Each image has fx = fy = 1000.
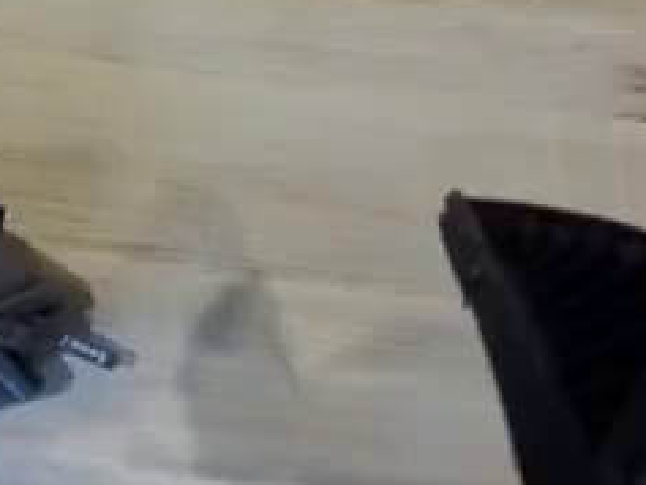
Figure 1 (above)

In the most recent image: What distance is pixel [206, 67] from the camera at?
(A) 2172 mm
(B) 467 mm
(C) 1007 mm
B
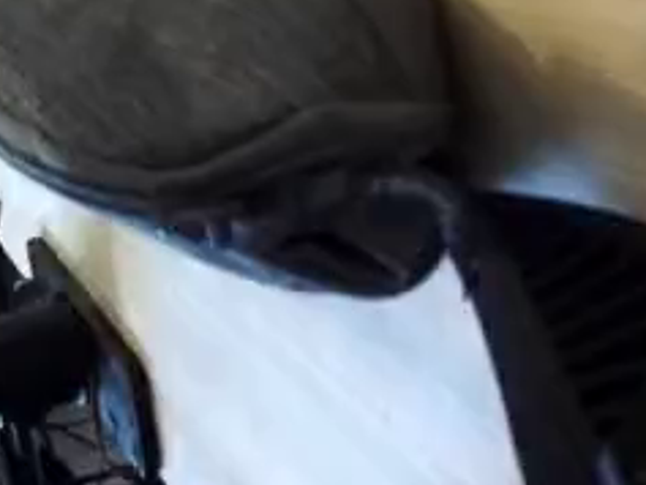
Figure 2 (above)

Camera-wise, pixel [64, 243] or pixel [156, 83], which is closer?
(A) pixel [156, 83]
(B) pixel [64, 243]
A
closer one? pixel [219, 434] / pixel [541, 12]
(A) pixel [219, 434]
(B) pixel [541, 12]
B
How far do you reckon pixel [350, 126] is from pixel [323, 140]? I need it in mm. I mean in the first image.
14 mm
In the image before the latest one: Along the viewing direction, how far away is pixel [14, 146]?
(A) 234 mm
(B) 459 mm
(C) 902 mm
B
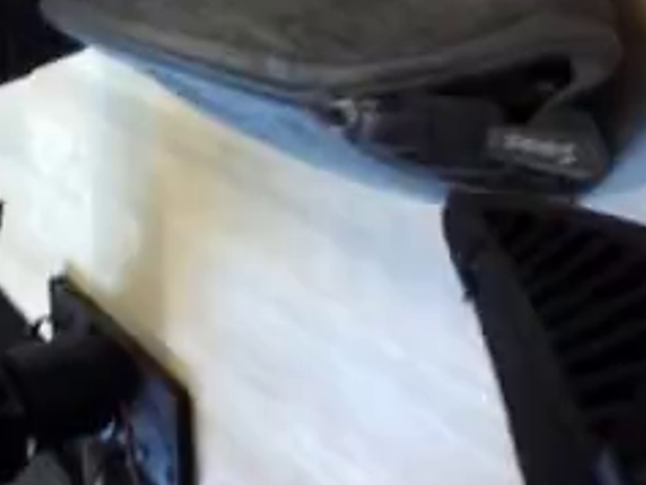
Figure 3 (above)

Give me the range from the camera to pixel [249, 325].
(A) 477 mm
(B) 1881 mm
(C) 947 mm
A
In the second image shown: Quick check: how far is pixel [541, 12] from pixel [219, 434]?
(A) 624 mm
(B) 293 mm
B
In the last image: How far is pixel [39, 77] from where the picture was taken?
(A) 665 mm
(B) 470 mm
A
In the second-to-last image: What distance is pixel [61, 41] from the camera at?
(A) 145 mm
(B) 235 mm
B
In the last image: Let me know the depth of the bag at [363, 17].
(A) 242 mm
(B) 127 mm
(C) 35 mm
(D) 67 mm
A
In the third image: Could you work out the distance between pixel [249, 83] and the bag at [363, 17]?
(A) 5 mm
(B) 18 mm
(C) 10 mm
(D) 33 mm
D
